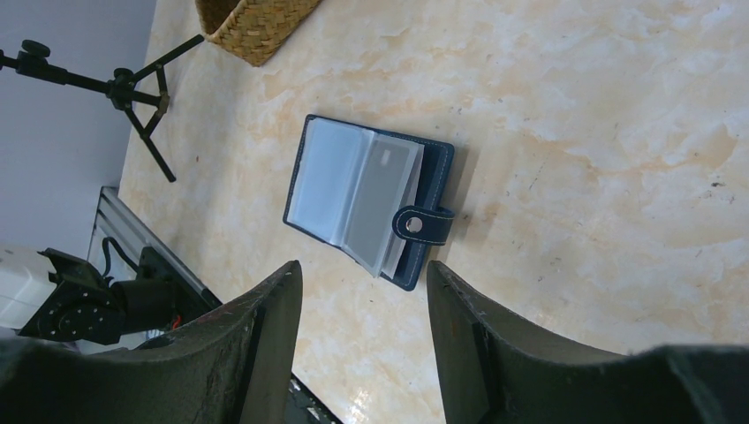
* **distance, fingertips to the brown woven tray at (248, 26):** 29.5cm
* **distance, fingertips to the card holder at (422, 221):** 9.6cm
